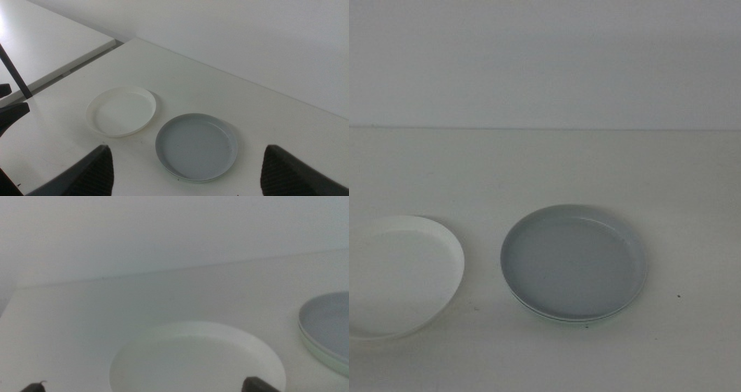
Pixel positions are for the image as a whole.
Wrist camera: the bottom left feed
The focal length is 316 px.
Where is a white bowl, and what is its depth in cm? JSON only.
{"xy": [197, 374], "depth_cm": 35.2}
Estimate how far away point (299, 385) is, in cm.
32.6
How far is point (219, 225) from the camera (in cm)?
58.0
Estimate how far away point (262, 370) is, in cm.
34.4
